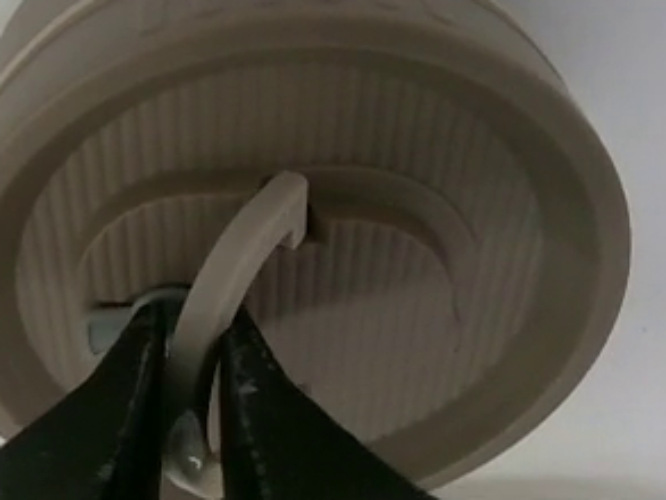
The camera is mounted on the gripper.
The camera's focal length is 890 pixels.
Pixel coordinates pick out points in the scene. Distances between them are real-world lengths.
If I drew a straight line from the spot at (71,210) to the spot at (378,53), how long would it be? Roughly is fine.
5 cm
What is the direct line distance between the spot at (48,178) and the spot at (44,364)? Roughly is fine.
4 cm
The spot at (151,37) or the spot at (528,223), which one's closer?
the spot at (151,37)
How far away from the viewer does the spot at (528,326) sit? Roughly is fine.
15 cm
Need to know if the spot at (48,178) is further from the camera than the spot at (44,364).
no
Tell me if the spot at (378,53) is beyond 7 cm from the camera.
yes
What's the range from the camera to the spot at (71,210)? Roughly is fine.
13 cm
